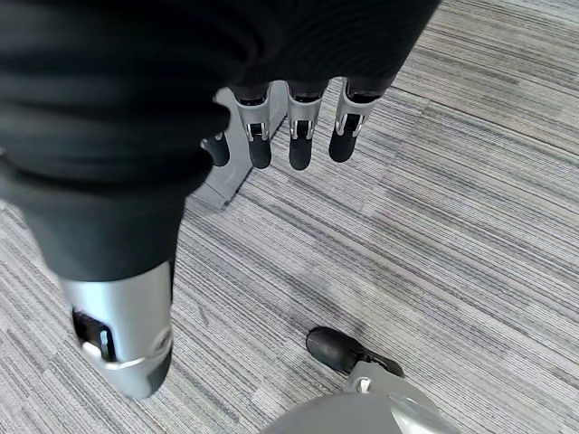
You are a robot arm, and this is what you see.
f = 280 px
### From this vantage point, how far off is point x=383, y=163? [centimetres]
63.1

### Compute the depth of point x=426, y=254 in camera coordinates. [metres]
0.580

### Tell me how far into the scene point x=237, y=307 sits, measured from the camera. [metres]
0.622

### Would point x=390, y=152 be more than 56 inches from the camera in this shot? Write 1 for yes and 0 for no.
0

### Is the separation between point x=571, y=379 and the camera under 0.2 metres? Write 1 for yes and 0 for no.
0

